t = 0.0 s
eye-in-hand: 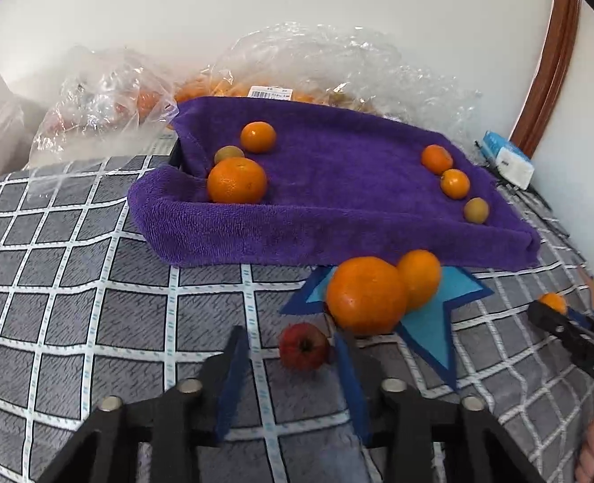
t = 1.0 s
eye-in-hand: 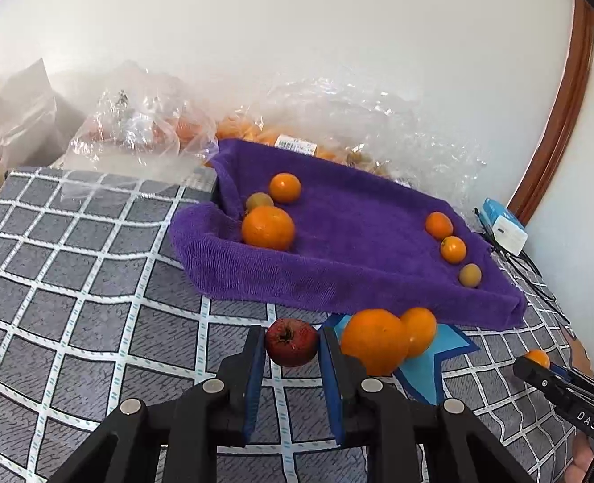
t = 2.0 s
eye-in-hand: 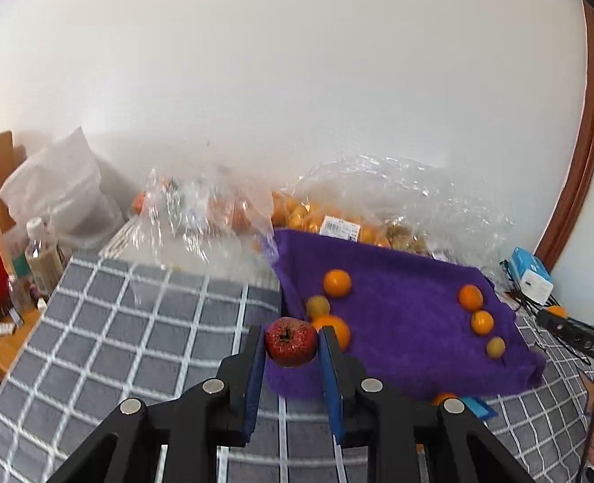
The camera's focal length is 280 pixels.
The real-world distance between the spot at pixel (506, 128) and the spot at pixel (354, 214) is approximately 41.2 centimeters.
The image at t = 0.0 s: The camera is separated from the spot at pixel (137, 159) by 21.0 centimeters.
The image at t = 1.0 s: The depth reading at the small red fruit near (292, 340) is 10.5 centimeters.
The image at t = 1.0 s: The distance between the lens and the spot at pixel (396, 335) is 14.5 centimeters.
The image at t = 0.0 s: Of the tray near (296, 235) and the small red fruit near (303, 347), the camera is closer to the small red fruit.
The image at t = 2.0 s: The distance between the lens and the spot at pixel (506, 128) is 42.4 centimeters.
